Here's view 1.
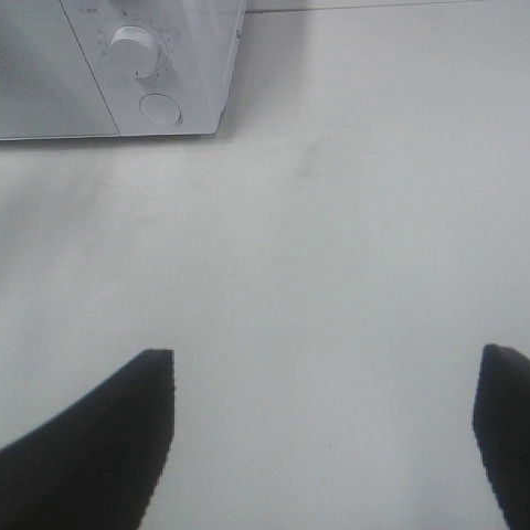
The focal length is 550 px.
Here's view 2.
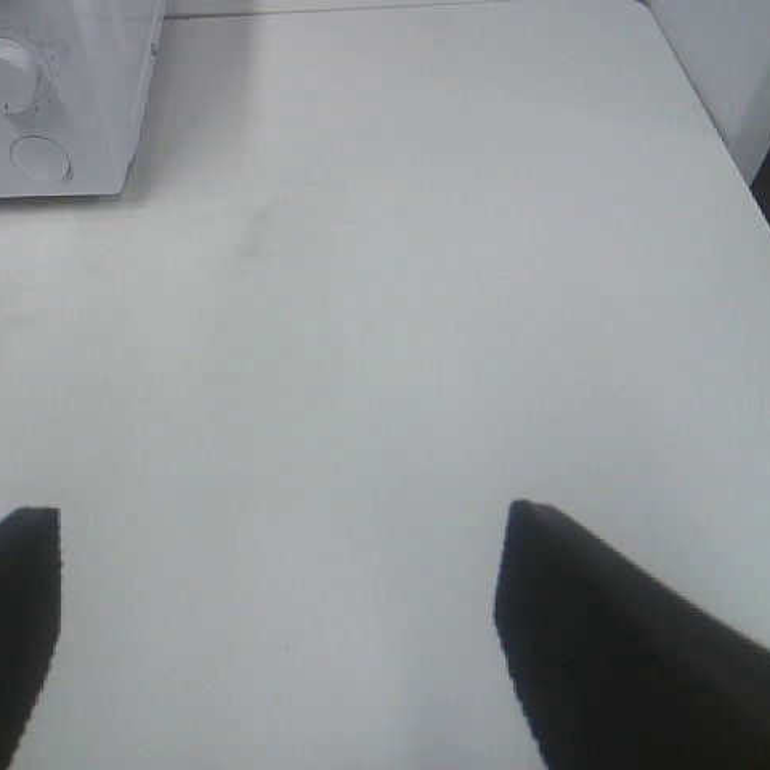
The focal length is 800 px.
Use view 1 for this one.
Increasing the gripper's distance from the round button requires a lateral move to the right.
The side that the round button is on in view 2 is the left.
